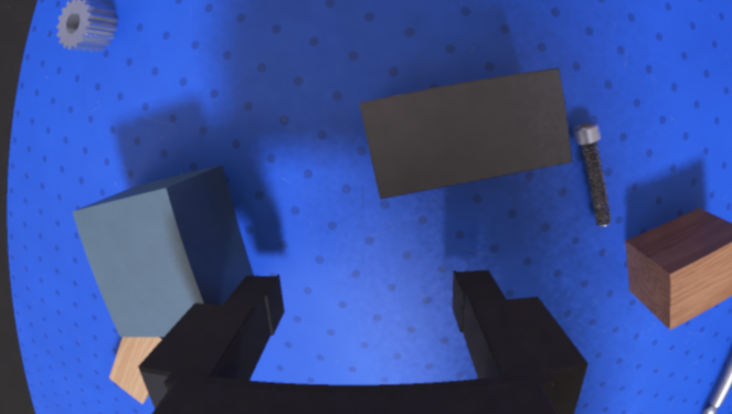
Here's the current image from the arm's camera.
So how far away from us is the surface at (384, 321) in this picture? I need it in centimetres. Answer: 19.0 cm
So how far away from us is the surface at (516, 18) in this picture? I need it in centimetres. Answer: 14.7 cm
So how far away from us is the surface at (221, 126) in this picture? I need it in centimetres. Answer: 17.1 cm
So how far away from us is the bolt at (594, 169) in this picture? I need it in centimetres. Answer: 15.2 cm
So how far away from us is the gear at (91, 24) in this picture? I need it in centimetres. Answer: 14.2 cm
